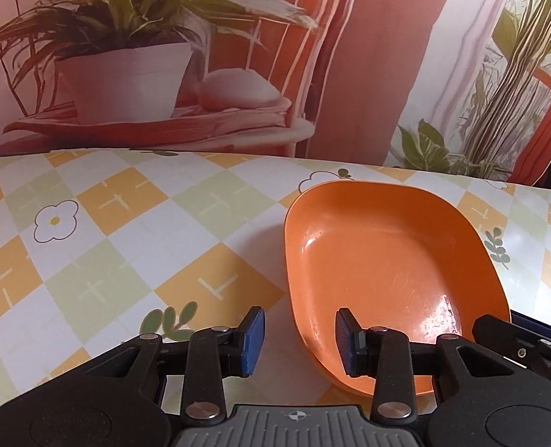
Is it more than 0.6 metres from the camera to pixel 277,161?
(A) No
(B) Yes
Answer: A
